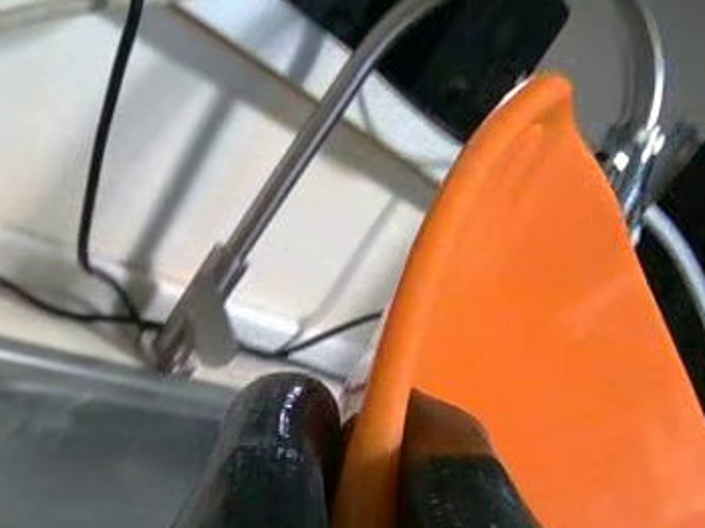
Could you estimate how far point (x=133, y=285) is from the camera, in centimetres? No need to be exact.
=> 55
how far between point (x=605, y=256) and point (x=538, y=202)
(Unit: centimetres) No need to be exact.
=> 3
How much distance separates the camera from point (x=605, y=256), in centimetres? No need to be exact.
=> 17
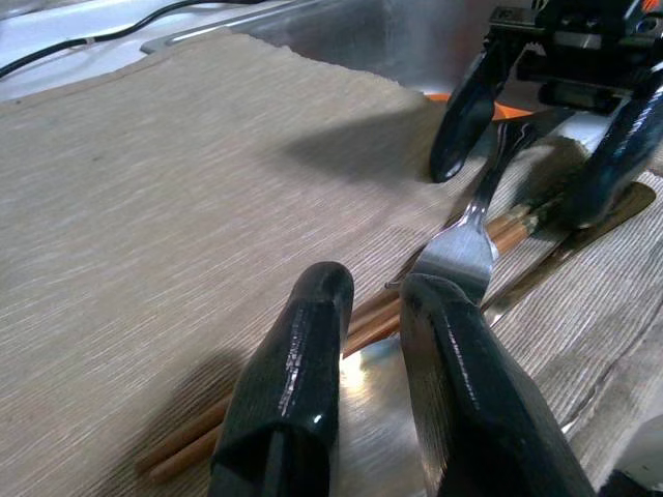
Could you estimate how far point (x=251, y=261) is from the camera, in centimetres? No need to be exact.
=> 16
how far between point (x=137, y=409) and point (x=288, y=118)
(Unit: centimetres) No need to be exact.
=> 20
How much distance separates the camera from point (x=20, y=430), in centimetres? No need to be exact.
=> 12
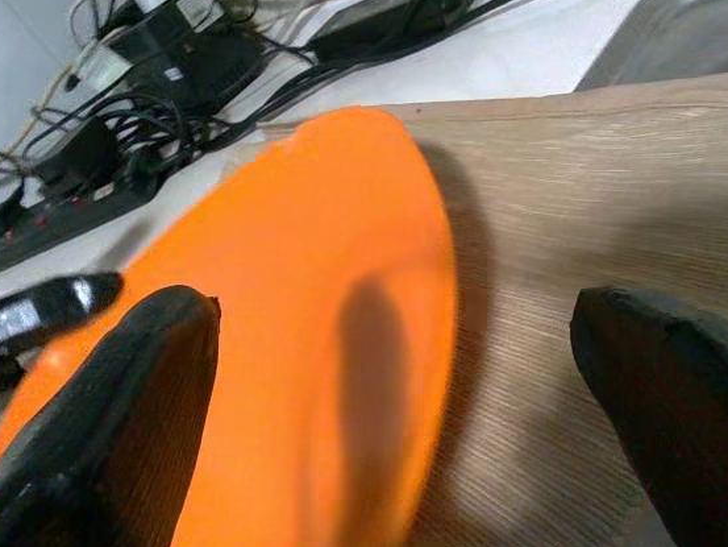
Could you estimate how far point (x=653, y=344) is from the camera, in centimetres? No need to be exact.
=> 8
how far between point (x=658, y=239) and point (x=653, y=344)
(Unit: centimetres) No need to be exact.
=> 6
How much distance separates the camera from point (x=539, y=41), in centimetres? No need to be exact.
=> 29
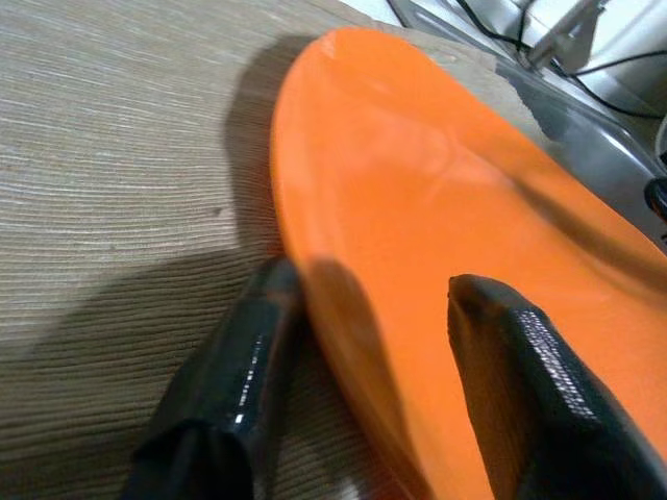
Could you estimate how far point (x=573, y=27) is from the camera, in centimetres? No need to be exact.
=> 46
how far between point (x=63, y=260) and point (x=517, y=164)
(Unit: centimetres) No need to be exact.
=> 23
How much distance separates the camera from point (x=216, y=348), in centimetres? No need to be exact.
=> 7
